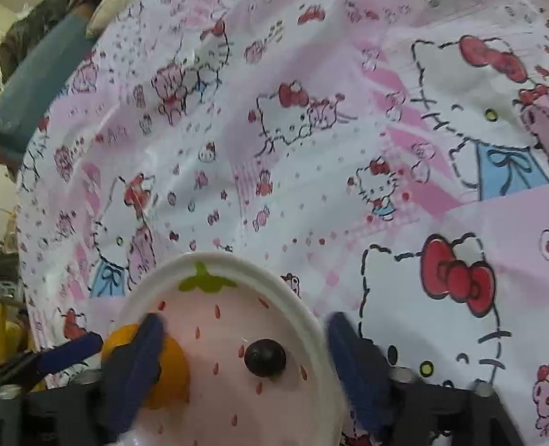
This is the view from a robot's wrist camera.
- How far away does the spot at (62, 433) sit from the point where this was shot? In inches, please. Roughly is fine. Format: JSON
- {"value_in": 2}
- How distant is the spot at (342, 225) from the spot at (375, 426)? In inches, please. Roughly is fine. Format: JSON
- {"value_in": 5}
- What's farther from the viewpoint: the spot at (105, 381) or the spot at (270, 301)? Format: JSON
- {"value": "spot at (270, 301)"}
